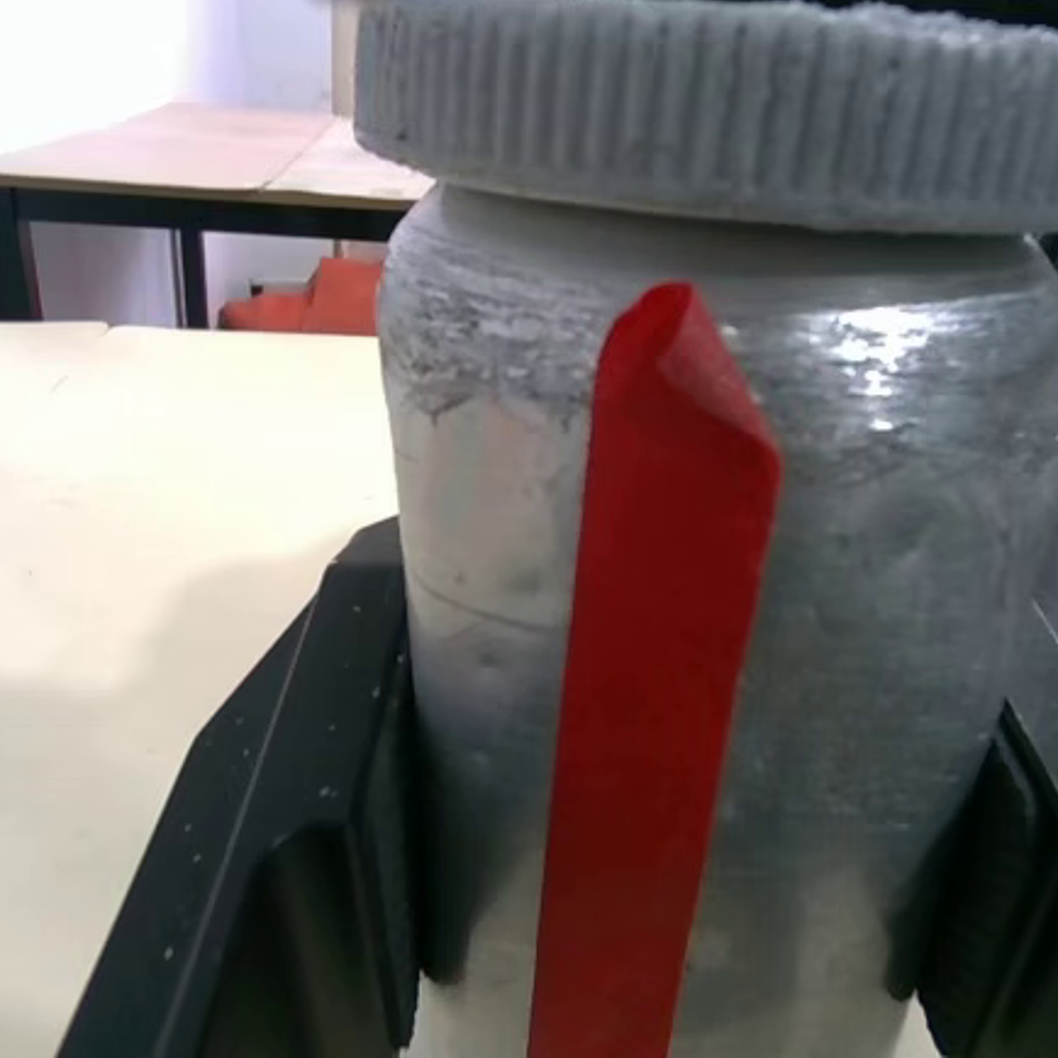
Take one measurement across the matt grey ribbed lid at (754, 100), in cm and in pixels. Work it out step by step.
Actual span ≈ 1.2 cm
Opposite edges: (750, 220), (758, 3)
Span in the image = sqrt((758 - 750)^2 + (220 - 3)^2) = 217 px
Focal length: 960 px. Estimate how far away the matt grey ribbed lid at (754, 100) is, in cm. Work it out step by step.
Depth = focal length * actual span / span in the image = 960 * 1.2 / 217 = 5.3 cm
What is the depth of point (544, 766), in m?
0.062
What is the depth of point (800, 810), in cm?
6.0
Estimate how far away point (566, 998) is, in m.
0.064
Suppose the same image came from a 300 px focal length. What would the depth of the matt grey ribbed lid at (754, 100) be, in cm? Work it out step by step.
Depth = focal length * actual span / span in the image = 300 * 1.2 / 217 = 1.7 cm
